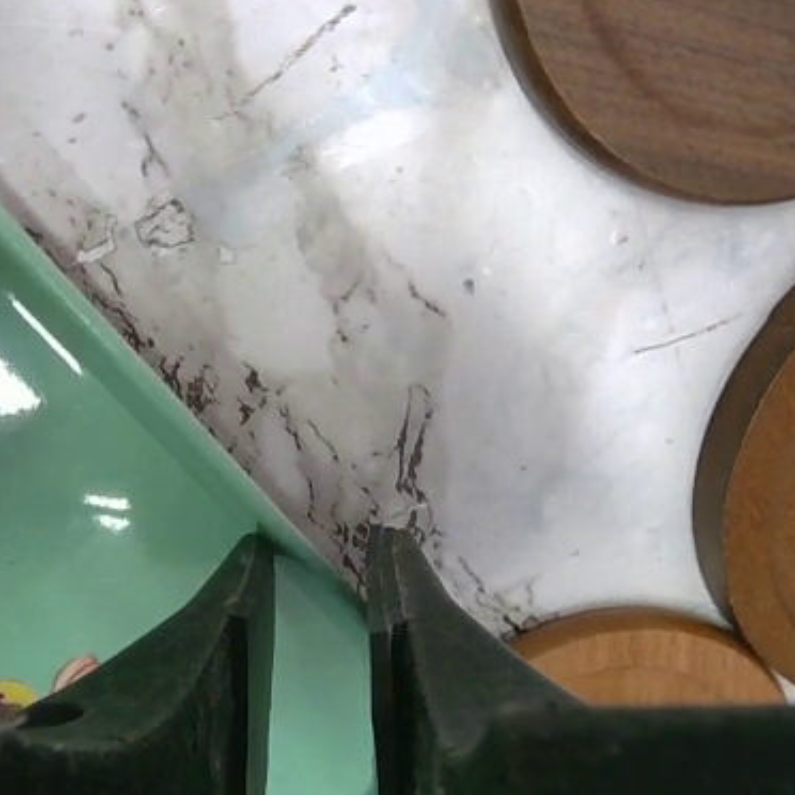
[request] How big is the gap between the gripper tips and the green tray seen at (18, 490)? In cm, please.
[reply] That's about 5.4 cm.
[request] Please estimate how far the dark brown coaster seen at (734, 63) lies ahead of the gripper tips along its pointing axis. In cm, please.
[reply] Roughly 4.6 cm ahead of the tips.
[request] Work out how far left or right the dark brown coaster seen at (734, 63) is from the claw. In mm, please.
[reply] From here, 66 mm right.
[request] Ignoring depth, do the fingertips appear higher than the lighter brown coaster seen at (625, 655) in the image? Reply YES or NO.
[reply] YES.
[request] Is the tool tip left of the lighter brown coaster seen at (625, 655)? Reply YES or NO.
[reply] YES
